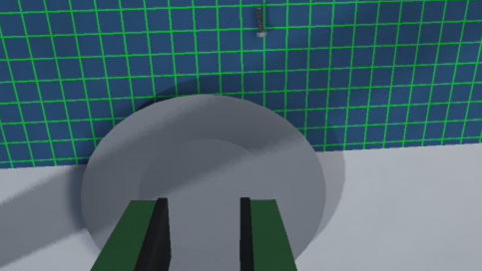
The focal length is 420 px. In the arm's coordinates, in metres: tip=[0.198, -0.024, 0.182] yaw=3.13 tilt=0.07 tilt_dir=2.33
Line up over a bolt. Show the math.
Bolt: pixel (260, 23)
Where the gripper would land: (209, 23)
Offset right in the image ~ 0.035 m
Offset up in the image ~ 0.000 m
Image right, in the arm's axes = (cos(yaw), sin(yaw)) = (cos(3.13), sin(3.13)) = (-1.000, 0.012)
Image up, in the arm's axes = (-sin(yaw), cos(yaw)) = (-0.012, -1.000)
Move = offset right * image right + offset up * image up = 0.035 * (-1.000, 0.012) + 0.000 * (-0.012, -1.000) = (-0.035, 0.000) m
New position = tip + move = (0.198, -0.024) + (-0.035, 0.000) = (0.163, -0.024) m
Distance to move = sqrt((-0.035)**2 + 0.000**2) = 0.035 m
Already lined up (within 0.02 m)? 0.035 >= 0.02, so no
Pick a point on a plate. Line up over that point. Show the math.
Plate: pixel (205, 181)
Where the gripper would land: (209, 23)
Offset right in the image ~ -0.008 m
Offset up in the image ~ -0.129 m
Image right, in the arm's axes = (cos(yaw), sin(yaw)) = (cos(3.13), sin(3.13)) = (-1.000, 0.012)
Image up, in the arm's axes = (-sin(yaw), cos(yaw)) = (-0.012, -1.000)
Move = offset right * image right + offset up * image up = -0.008 * (-1.000, 0.012) + (-0.129) * (-0.012, -1.000) = (0.010, 0.129) m
New position = tip + move = (0.198, -0.024) + (0.010, 0.129) = (0.208, 0.105) m
Distance to move = sqrt(0.010**2 + 0.129**2) = 0.129 m
Already lined up (within 0.02 m)? 0.129 >= 0.02, so no
